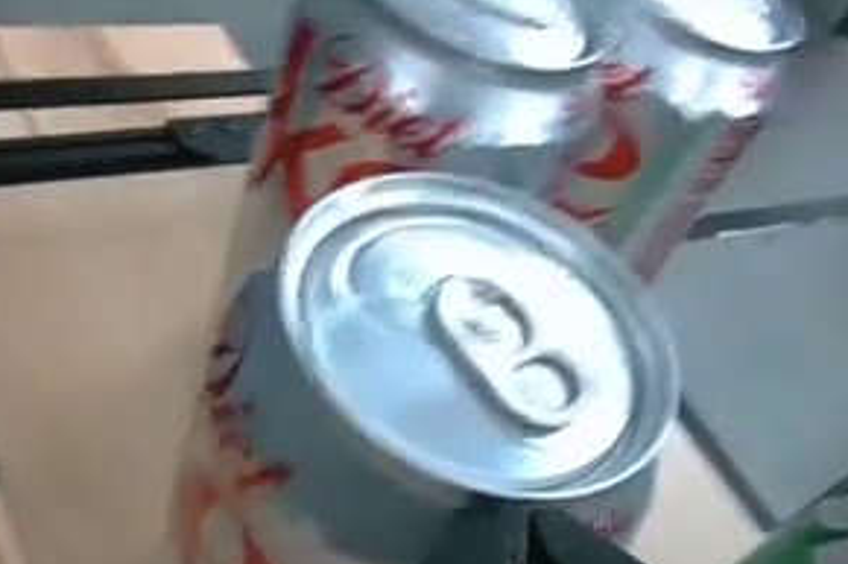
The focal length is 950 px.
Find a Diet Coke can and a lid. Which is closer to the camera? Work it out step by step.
Diet Coke can: at (448, 39), depth ~ 16.7 cm
Lid: at (483, 346), depth ~ 12.0 cm
Compare the depths: 12.0 < 16.7
Closer to the camera: lid
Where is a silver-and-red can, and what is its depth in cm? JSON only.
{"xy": [703, 13], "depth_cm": 20.9}
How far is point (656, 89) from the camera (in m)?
0.207
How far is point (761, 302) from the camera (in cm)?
209.0
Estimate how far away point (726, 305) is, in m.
2.037
